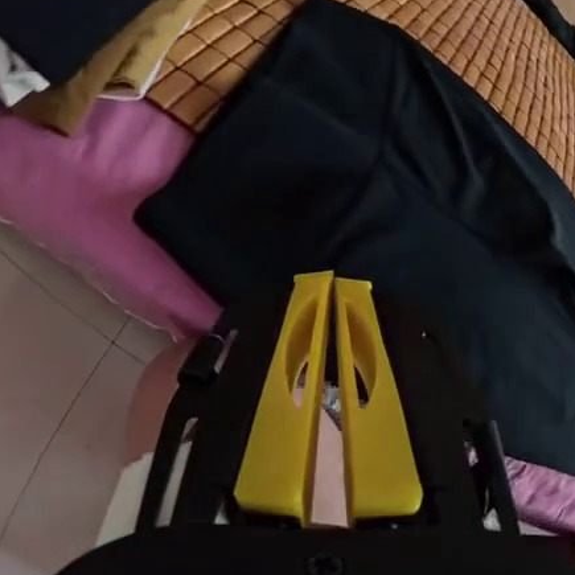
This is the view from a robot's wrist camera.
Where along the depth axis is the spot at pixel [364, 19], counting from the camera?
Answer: about 41.9 cm
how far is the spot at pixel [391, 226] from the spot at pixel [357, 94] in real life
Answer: about 16.5 cm
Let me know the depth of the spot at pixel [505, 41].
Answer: about 60.2 cm
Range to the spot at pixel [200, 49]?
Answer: about 34.7 cm
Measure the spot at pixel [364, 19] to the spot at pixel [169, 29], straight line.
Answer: about 27.0 cm
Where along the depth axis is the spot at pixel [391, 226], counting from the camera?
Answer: about 36.5 cm
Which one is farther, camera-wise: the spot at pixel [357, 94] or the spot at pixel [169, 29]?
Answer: the spot at pixel [357, 94]
